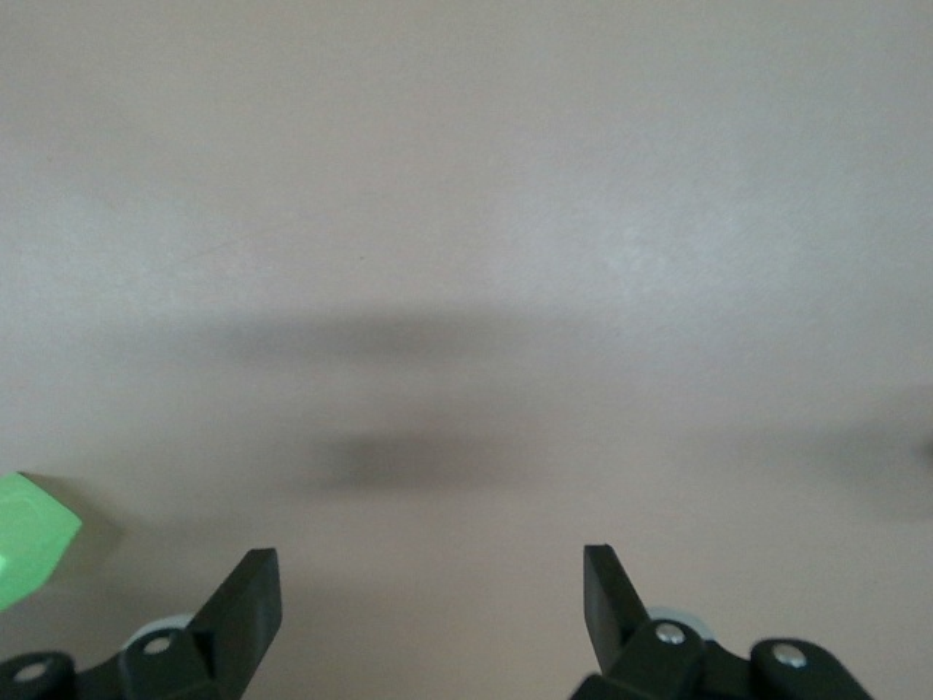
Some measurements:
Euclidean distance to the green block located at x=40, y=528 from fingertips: 14 inches
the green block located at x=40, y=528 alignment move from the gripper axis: left 11 inches, then down 3 inches
